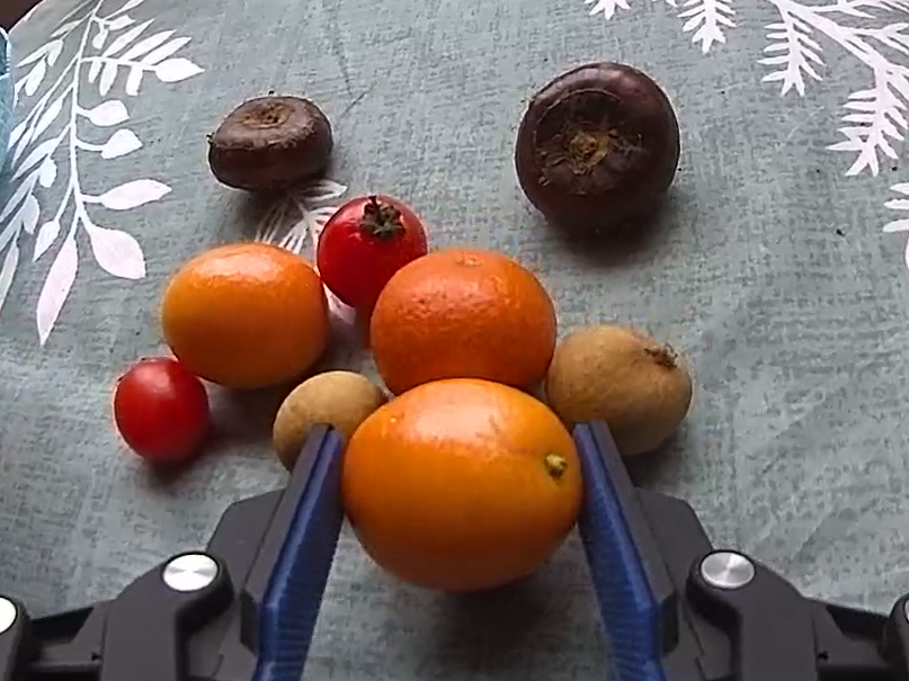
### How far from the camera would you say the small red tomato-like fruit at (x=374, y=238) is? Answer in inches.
about 6.6 inches

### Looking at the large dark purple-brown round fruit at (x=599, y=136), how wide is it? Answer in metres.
about 0.041 metres

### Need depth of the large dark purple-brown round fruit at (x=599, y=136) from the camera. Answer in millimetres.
about 165 millimetres

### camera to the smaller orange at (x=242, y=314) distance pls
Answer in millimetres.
about 159 millimetres

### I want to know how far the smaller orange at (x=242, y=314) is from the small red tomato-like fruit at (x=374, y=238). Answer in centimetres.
about 3.7 centimetres

